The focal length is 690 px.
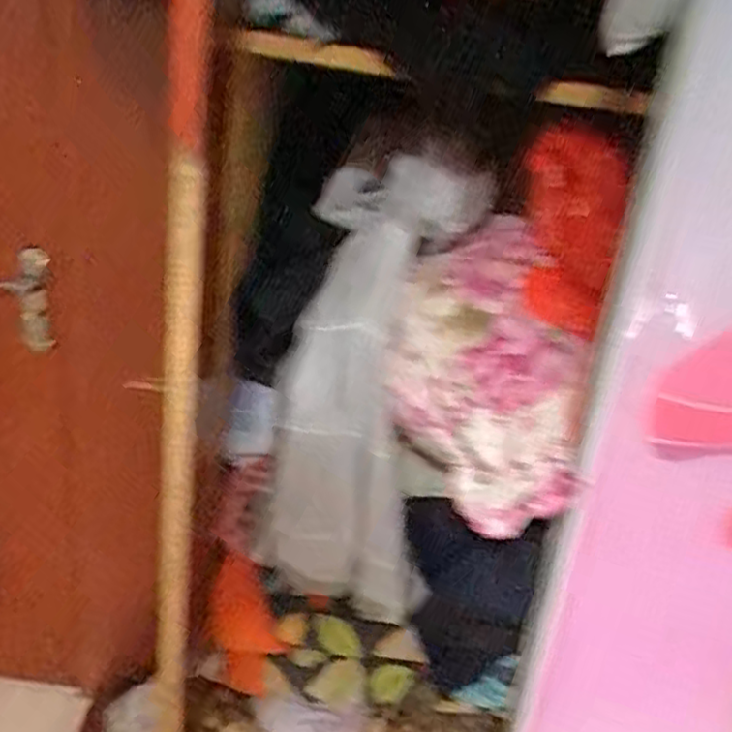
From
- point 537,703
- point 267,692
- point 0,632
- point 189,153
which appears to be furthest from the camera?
point 0,632

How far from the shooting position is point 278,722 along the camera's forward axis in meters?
0.84

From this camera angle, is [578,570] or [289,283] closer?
[578,570]

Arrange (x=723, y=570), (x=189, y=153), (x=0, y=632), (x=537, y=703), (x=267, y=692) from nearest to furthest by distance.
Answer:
(x=189, y=153) < (x=723, y=570) < (x=537, y=703) < (x=267, y=692) < (x=0, y=632)

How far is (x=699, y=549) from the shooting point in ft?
2.12

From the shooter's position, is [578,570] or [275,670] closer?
[578,570]

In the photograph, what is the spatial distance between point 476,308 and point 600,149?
15.9 cm

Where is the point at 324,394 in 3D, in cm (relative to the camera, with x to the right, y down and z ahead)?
(-4.0, 2.8, 67.8)

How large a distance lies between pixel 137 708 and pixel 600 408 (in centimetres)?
115.3

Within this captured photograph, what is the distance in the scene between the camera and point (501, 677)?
0.72 meters

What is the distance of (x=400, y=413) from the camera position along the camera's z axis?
2.052 ft

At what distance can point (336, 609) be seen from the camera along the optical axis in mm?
765

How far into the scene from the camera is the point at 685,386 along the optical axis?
22.48 inches

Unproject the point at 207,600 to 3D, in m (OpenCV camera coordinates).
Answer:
(-0.189, 0.281, 0.829)

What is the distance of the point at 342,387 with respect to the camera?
662mm

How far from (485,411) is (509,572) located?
7.19 inches

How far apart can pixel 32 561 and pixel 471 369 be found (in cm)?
122.7

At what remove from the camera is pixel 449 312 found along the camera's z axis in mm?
609

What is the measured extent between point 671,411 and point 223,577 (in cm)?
52.9

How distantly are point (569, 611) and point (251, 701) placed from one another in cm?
40.2

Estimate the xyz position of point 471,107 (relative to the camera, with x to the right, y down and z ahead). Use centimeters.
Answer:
(11.5, -28.2, 75.7)

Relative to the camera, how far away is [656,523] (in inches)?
25.28

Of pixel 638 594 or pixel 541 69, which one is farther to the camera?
pixel 638 594
